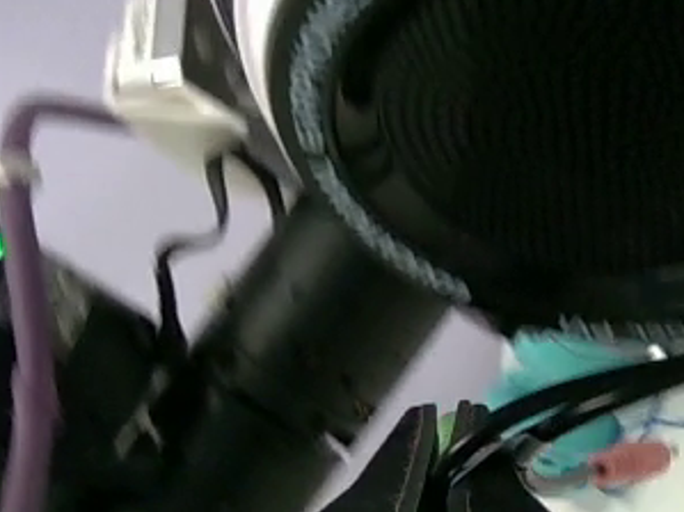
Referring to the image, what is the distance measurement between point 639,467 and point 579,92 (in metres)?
0.40

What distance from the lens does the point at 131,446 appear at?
0.24 meters

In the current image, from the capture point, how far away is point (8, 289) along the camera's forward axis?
0.22m

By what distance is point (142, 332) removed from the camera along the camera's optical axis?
0.24 m

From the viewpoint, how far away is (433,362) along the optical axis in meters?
0.74

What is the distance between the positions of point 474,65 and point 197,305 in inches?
24.98

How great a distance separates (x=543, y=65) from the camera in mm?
101

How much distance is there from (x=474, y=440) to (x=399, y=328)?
12.3 cm

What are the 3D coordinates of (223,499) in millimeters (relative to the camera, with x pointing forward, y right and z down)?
(238, -30, 63)

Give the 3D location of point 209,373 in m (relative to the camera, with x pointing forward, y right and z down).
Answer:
(0.246, -0.034, 0.031)

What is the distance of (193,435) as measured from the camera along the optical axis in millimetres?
240

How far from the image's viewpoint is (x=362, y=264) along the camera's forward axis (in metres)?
0.24

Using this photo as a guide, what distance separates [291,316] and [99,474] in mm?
61

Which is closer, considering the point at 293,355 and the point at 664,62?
the point at 664,62

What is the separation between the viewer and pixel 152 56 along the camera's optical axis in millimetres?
289

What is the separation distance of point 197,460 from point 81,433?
1.18 inches

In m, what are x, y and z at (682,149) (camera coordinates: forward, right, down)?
(0.105, 0.041, -0.013)

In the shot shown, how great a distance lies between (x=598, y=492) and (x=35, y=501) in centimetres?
38.7

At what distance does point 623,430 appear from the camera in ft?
1.58
